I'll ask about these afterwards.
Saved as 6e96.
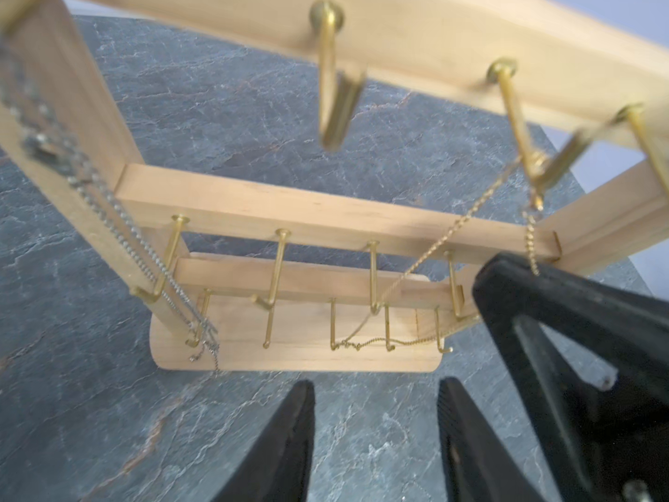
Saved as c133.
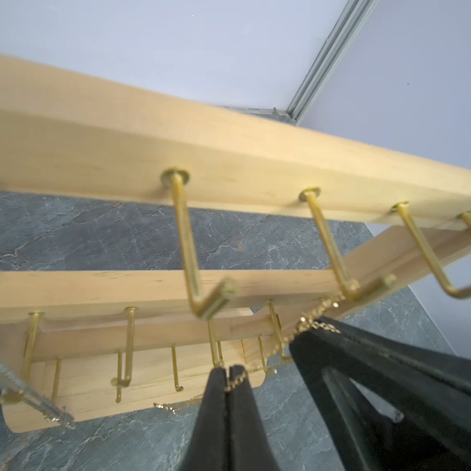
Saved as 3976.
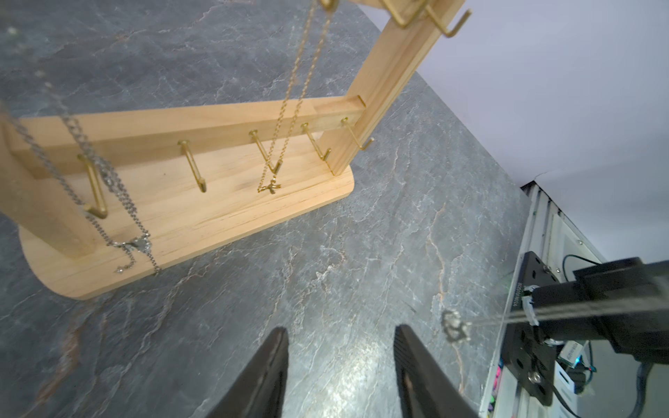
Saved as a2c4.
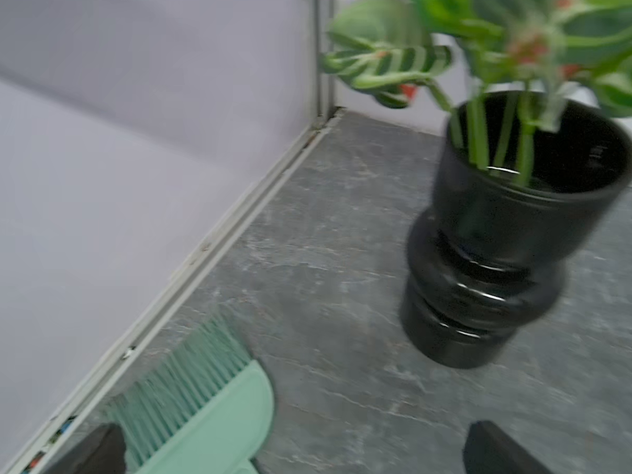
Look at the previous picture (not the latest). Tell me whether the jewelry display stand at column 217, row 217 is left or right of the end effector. Left
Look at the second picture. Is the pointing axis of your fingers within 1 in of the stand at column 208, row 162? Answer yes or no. No
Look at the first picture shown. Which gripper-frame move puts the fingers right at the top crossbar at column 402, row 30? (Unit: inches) 0.3 in right, then 3.6 in up, then 0.6 in forward
